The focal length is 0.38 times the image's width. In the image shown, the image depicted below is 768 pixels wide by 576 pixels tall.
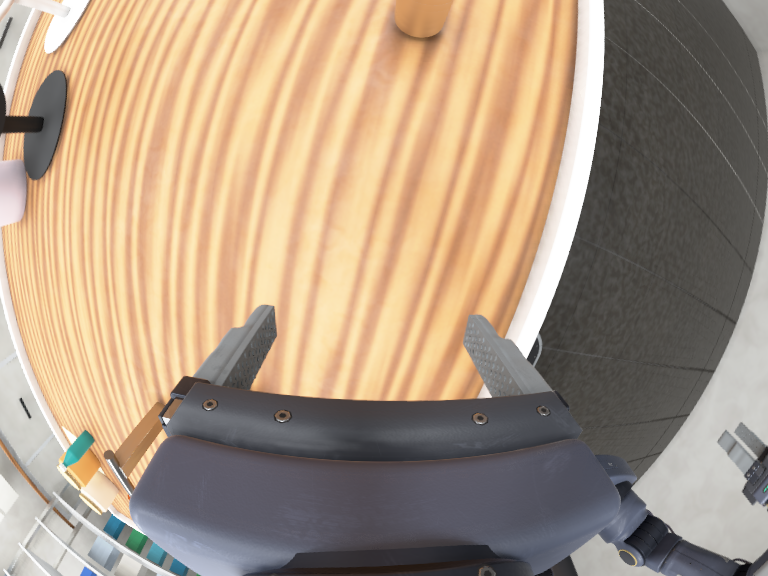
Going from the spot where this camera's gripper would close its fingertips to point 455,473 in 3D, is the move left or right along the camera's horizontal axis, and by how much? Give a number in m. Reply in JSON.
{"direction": "right", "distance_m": 0.022}

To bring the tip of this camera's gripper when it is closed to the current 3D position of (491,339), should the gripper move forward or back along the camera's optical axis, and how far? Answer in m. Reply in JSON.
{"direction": "back", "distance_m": 0.027}

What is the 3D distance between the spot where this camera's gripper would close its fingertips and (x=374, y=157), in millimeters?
260

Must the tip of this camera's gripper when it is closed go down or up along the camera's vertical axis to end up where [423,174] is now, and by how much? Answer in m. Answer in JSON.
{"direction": "up", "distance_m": 0.167}

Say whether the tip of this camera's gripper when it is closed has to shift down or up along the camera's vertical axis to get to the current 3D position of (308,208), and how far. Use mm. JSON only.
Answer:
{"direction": "up", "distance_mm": 126}

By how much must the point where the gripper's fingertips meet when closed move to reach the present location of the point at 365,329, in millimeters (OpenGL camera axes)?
(-20, -39, -257)

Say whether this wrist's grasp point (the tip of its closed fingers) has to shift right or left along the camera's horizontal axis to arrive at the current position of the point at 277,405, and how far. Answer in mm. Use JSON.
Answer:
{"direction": "left", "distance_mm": 21}

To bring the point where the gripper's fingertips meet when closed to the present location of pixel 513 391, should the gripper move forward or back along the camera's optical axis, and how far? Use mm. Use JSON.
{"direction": "back", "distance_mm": 59}

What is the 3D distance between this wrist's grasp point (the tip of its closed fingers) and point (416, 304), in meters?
0.251

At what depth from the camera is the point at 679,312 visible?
1332 mm

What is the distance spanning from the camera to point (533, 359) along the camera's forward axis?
1.089 metres

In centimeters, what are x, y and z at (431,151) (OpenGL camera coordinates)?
(6.1, 17.5, -34.0)

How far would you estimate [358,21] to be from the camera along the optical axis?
0.275 m

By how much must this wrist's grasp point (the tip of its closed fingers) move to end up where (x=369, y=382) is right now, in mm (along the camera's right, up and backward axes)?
(-17, -131, -289)

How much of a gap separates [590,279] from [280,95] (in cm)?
154.3

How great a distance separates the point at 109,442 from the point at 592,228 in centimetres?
222.0

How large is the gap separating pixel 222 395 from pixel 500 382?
108 mm

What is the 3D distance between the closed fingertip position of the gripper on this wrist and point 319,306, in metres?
0.260

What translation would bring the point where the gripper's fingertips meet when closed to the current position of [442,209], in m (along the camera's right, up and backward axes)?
(0.083, 0.124, -0.203)

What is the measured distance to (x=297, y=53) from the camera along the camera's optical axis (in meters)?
0.290
